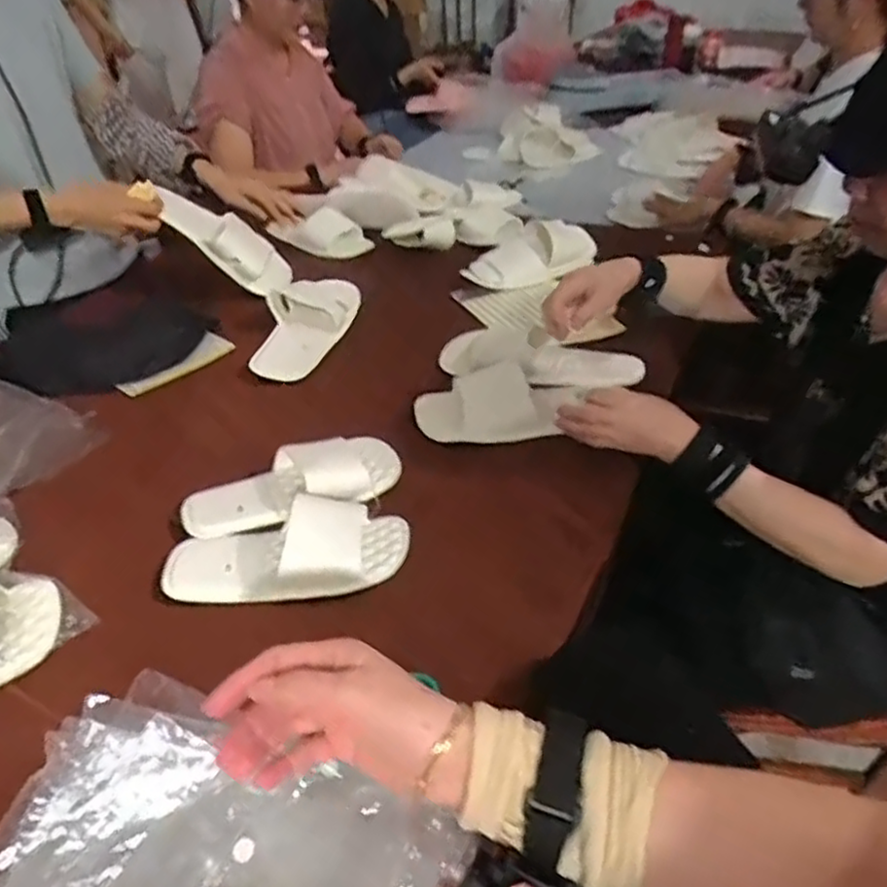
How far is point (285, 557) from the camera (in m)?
0.666
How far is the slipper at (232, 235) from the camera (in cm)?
115.9
